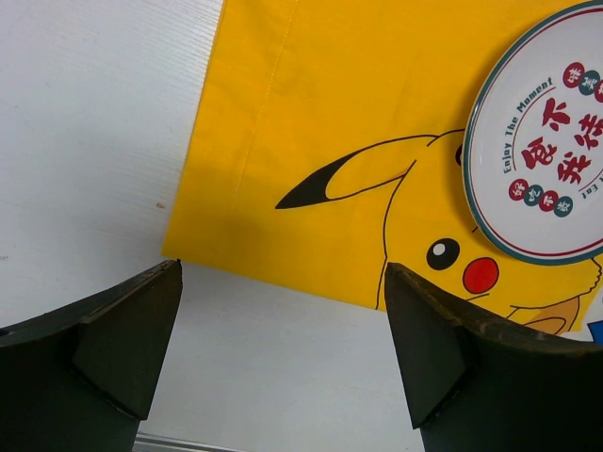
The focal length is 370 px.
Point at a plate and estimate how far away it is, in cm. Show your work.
Location: (532, 148)
Edge pixels: (532, 28), (532, 262)
Apparent size = 262 - 28 = 234 px
True size: about 18.0 cm
Depth = focal length * true size / apparent size = 370 * 18.0 / 234 = 28.5 cm
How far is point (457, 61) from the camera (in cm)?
27.2
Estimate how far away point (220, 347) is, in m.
0.316
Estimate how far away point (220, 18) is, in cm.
24.4
